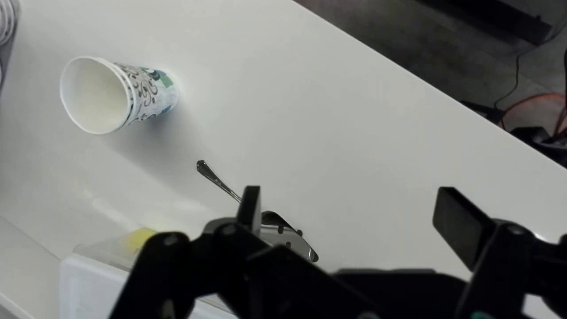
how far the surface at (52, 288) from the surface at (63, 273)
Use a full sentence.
A straight line from the surface at (52, 288) to the surface at (63, 273) would be 18.4 centimetres long.
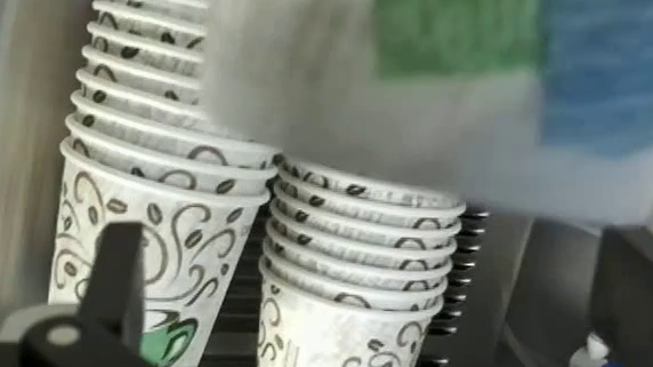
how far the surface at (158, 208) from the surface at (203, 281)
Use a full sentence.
A straight line from the surface at (158, 208) to the surface at (203, 281) would be 3.8 centimetres long.
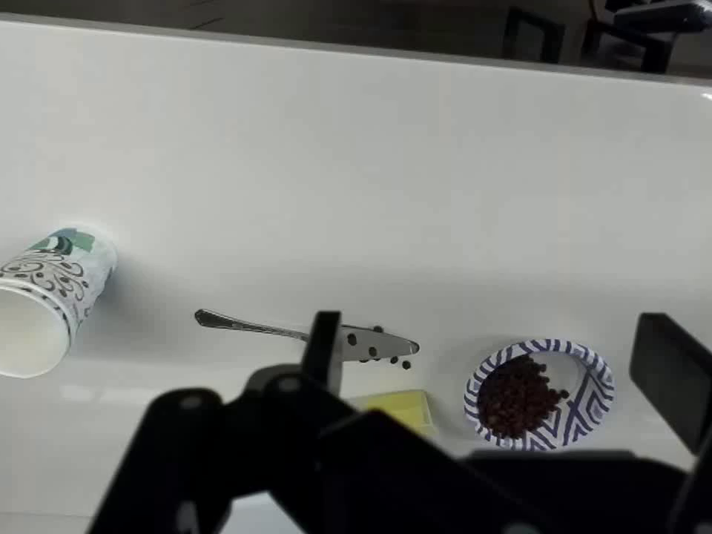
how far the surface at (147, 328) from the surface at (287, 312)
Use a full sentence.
A straight line from the surface at (147, 328) to the surface at (287, 312) would be 14.7 centimetres long.
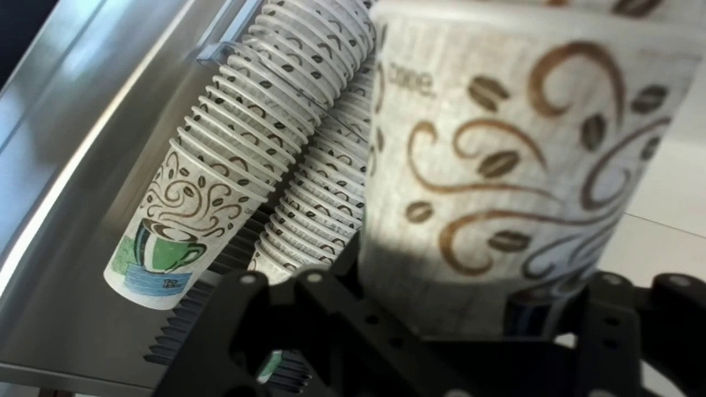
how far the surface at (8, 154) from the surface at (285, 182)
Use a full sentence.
A straight line from the surface at (8, 154) to the surface at (285, 182) would be 22.6 centimetres long.
